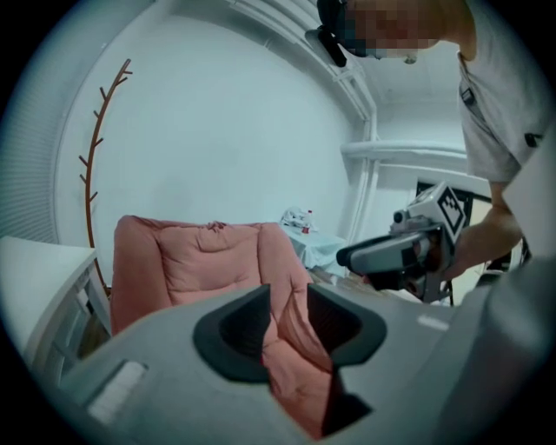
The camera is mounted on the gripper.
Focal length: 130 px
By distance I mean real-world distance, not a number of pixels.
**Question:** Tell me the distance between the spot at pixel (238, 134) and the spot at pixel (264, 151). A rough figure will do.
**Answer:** 27 centimeters.

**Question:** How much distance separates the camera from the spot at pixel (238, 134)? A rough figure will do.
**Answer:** 91 centimeters.

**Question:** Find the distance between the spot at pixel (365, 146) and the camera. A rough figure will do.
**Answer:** 149 centimeters.

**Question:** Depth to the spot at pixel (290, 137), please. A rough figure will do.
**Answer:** 121 centimeters.

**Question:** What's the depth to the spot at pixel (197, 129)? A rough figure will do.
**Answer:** 72 centimeters.

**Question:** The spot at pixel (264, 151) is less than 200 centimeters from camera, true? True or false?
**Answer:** True.

